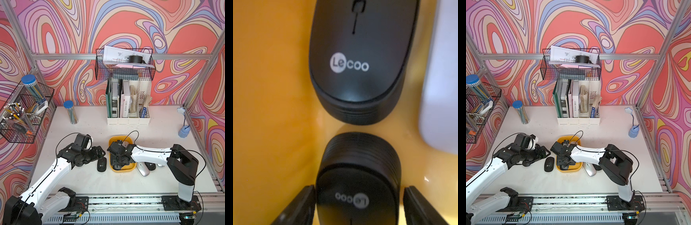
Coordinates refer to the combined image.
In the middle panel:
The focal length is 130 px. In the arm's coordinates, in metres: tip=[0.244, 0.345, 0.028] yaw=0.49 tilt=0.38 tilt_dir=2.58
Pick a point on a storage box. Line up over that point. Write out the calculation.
Storage box: pixel (261, 103)
Where the gripper would land: (363, 194)
Offset right in the image ≈ -0.048 m
Offset up in the image ≈ 0.061 m
Image right, in the arm's axes = (cos(yaw), sin(yaw)) = (cos(0.49), sin(0.49)) = (0.882, 0.471)
Image up, in the arm's axes = (-sin(yaw), cos(yaw)) = (-0.471, 0.882)
Move = offset right * image right + offset up * image up = -0.048 * (0.882, 0.471) + 0.061 * (-0.471, 0.882) = (-0.071, 0.031) m
Goal = tip + move = (0.244, 0.345) + (-0.071, 0.031) = (0.173, 0.376) m
Length of the move = sqrt((-0.071)^2 + 0.031^2) = 0.077 m
Lined up before moving (within 0.02 m)? 0.077 >= 0.02, so no
